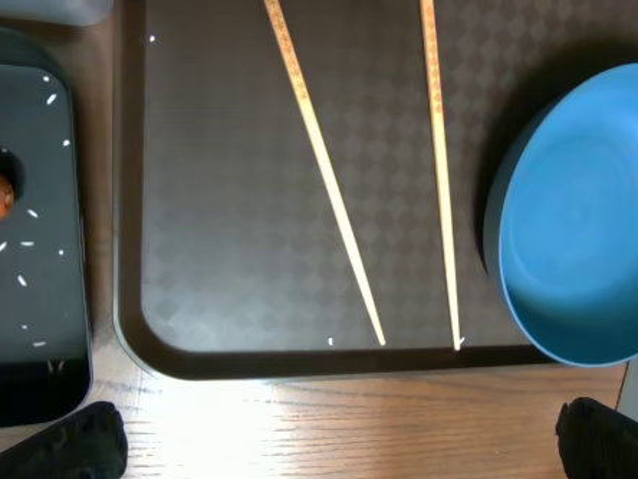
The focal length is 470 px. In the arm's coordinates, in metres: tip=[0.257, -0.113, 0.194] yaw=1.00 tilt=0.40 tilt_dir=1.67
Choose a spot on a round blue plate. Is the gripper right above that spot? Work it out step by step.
Round blue plate: at (620, 210)
Going straight down, the gripper lands at: (232, 248)
Offset right in the picture ≈ 0.294 m
Offset up in the picture ≈ 0.019 m
Picture right, in the arm's axes = (cos(yaw), sin(yaw)) = (cos(1.00), sin(1.00)) = (0.540, 0.841)
Picture up, in the arm's axes = (-sin(yaw), cos(yaw)) = (-0.841, 0.540)
Move = offset right × picture right + offset up × picture up = 0.294 × (0.540, 0.841) + 0.019 × (-0.841, 0.540) = (0.143, 0.258) m
Goal = tip + move = (0.257, -0.113) + (0.143, 0.258) = (0.400, 0.145) m
Length of the move = √(0.143² + 0.258²) = 0.295 m
Lined up (within 0.02 m)? 0.295 ≥ 0.02, so no
